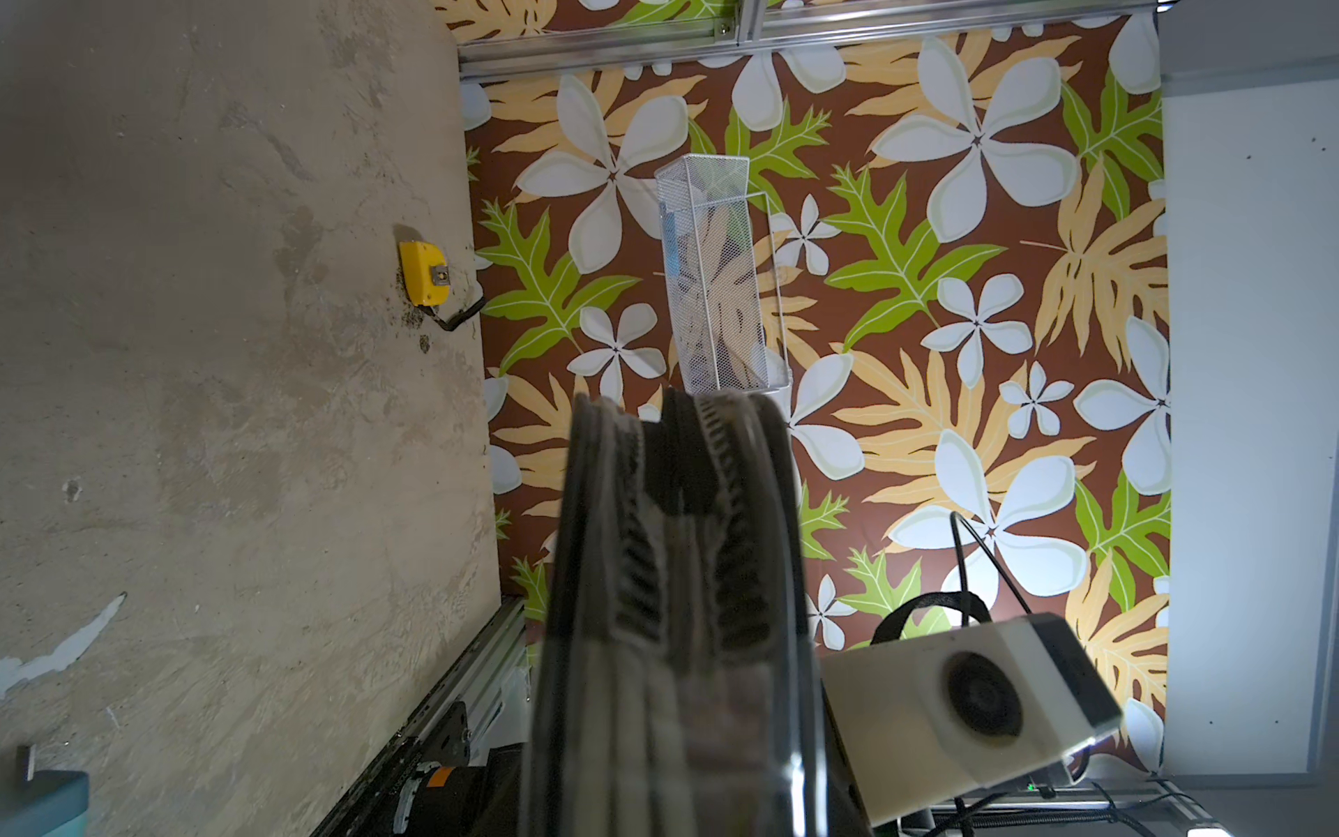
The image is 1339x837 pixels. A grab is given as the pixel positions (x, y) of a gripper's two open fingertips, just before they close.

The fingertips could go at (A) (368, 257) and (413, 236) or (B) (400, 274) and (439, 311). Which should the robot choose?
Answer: B

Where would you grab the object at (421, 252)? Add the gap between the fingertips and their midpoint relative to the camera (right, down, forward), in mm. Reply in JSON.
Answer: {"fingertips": [[412, 229], [416, 323]], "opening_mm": 89, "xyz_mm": [-252, -129, 472]}

